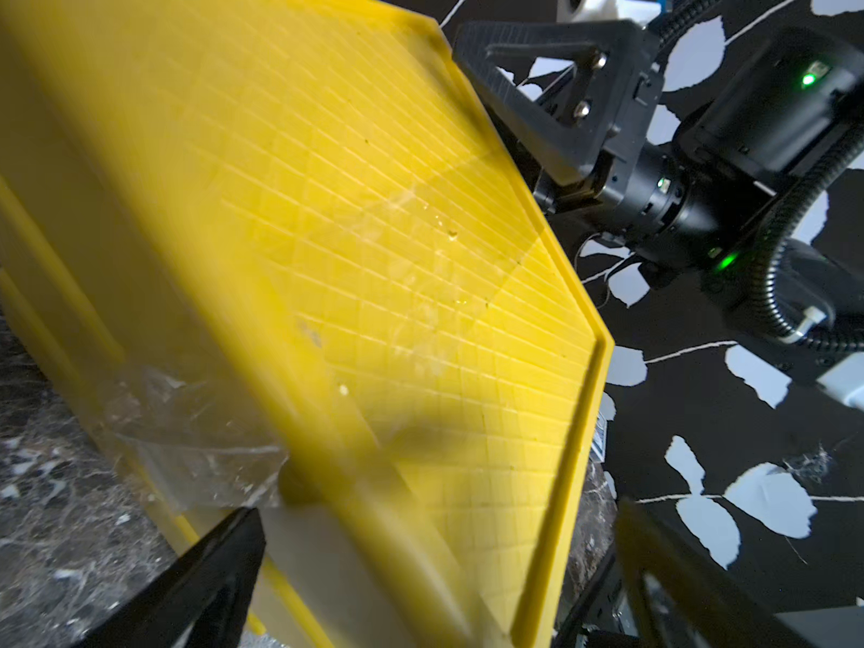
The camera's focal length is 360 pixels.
(1) need to line the fingers up with the yellow box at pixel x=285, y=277, which way, left or right?
Solution: left
(2) how much further does the gripper need to advance to be level with the yellow box
Use centimeters. Leave out the unit.
Solution: 2.2
